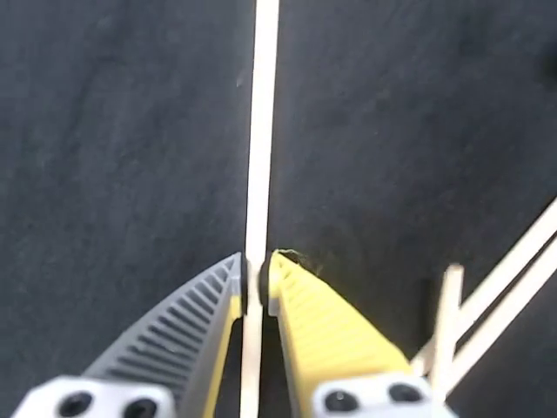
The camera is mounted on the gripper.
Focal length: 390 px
Please tell me the depth of the surface at (406,401) as seen from the camera. Give it in centimetres.
Answer: 7.6
Please tell me the depth of the surface at (365,111) as seen from the camera. Give it in centimetres.
Answer: 13.7
Please tell me the depth of the surface at (179,300) as seen from the camera. Give it in centimetres.
Answer: 10.6
Please tell me the depth of the surface at (354,71) as seen from the camera. Give it in centimetres.
Answer: 13.4
Please tell me the depth of the surface at (470,358) as seen from the camera. Give it in centimetres.
Answer: 14.2
Please tell me the depth of the surface at (164,219) as seen from the camera. Give it in centimetres.
Answer: 15.2
